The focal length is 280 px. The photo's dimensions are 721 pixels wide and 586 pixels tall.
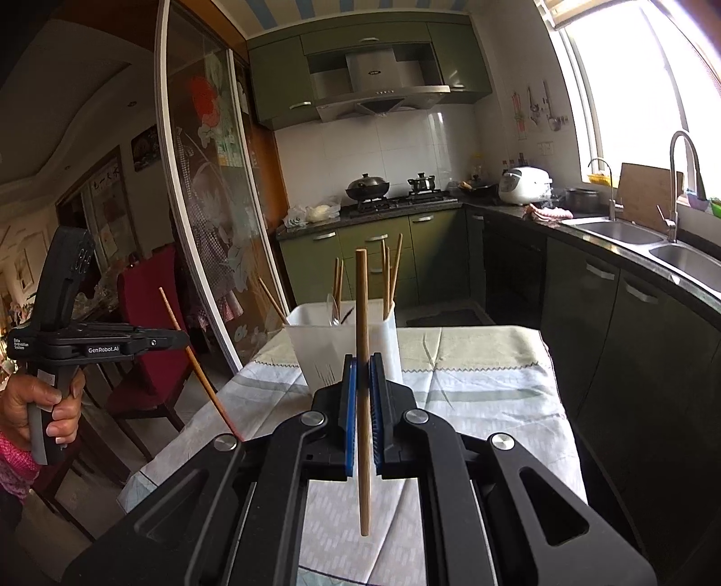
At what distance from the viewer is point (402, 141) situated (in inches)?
79.14

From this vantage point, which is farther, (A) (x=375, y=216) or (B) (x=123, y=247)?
(B) (x=123, y=247)

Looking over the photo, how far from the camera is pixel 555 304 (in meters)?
0.909

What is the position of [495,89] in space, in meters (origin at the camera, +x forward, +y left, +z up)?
(1.439, -1.021, 1.546)

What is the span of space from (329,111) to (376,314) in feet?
6.062

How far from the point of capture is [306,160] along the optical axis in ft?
6.769

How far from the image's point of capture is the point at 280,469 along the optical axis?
62 millimetres

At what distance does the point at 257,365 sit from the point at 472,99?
240.2 cm

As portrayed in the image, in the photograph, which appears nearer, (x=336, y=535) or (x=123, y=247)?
(x=336, y=535)

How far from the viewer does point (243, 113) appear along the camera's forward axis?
137.1 cm

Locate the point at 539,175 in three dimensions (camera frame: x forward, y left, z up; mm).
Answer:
(1209, -1024, 690)

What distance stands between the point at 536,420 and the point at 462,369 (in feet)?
0.528

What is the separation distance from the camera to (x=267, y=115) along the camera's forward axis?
5.148 ft

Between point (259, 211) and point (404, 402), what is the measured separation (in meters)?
1.674

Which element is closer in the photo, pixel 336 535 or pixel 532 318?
pixel 336 535

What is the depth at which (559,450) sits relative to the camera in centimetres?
23.5

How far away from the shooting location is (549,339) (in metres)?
0.992

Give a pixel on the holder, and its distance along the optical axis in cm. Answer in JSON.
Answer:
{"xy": [325, 347], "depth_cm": 35.1}

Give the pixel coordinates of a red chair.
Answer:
(153, 325)
